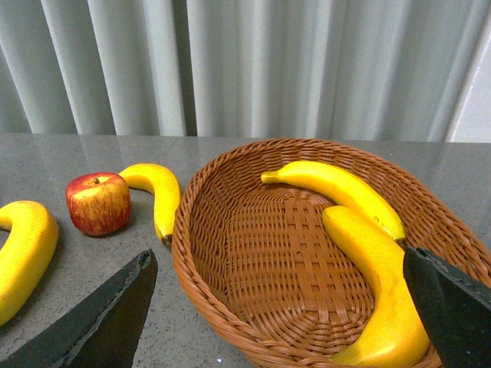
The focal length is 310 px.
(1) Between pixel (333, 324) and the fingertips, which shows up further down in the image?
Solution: pixel (333, 324)
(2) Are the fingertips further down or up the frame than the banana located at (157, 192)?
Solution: down
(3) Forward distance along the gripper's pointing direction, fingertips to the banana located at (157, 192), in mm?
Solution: ~252 mm
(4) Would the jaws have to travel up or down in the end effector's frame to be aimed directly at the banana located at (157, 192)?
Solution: down
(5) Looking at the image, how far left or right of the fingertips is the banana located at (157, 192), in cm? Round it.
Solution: left by 12 cm
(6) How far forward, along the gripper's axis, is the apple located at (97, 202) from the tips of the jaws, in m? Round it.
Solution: ~0.20 m
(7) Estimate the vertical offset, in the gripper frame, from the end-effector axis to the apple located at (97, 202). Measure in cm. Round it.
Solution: down by 11 cm
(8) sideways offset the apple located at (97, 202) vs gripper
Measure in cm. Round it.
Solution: left by 17 cm
